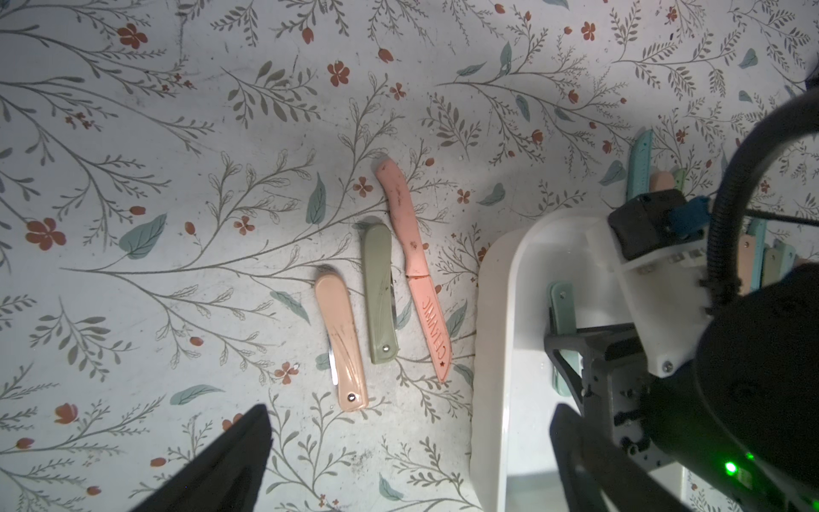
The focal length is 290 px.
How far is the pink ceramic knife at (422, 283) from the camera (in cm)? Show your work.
Physical span ≈ 16.6 cm
Edge pixels: (385, 160), (449, 371)
Apparent span = sqrt((449 - 385)^2 + (371 - 160)^2) = 220 px
Depth = focal length * physical span / apparent span = 290 * 16.6 / 220 = 21.9 cm
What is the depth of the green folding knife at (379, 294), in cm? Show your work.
Physical span ≈ 10.0 cm
Edge pixels: (374, 223), (384, 363)
Apparent span = sqrt((384 - 374)^2 + (363 - 223)^2) = 140 px
Depth = focal length * physical span / apparent span = 290 * 10.0 / 140 = 20.7 cm
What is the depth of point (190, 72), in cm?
19.2
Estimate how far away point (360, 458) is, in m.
0.226
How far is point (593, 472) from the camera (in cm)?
7.4
